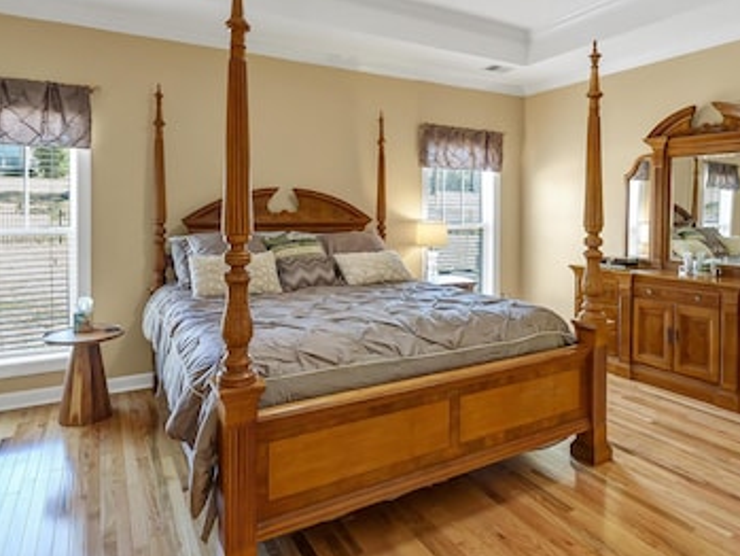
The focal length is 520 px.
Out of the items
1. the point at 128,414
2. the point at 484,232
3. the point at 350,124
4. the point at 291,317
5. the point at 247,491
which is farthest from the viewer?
the point at 484,232

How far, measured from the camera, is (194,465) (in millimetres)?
1878

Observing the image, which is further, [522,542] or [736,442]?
[736,442]

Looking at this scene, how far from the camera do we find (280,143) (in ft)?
13.5

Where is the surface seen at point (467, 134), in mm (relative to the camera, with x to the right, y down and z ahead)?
(948, -1417, 4940)

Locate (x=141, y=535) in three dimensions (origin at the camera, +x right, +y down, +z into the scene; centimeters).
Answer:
(-93, 102, 224)

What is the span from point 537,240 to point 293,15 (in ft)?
10.9

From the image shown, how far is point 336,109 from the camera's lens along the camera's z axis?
433cm

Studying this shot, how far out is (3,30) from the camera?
3117mm

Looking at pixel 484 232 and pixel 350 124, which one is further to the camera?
pixel 484 232

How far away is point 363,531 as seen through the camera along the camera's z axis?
2312 mm

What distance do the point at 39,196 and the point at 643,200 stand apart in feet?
15.1

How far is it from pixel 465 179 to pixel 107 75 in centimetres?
338

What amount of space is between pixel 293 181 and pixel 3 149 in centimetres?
199

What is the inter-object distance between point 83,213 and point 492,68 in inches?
142

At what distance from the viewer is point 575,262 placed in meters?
4.96

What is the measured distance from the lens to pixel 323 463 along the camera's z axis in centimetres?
207

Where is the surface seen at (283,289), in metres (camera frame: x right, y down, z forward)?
(-0.59, 0.06, 3.55)

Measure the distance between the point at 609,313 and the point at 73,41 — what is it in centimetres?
444

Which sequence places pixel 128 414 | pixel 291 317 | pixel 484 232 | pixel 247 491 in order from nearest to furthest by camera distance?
pixel 247 491 < pixel 291 317 < pixel 128 414 < pixel 484 232

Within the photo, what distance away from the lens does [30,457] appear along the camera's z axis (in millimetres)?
2846

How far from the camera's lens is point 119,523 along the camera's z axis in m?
2.32

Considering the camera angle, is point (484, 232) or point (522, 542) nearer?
point (522, 542)
